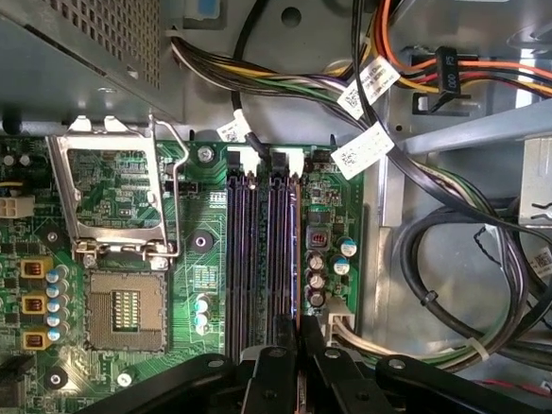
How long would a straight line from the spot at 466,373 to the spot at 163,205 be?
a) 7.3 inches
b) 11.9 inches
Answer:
a
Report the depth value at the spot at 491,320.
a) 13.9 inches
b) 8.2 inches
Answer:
b
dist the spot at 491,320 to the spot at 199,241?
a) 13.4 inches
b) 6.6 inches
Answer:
b
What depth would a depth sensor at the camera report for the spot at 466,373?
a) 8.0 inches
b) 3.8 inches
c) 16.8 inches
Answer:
a
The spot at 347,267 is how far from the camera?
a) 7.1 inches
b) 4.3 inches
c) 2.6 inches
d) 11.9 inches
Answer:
a
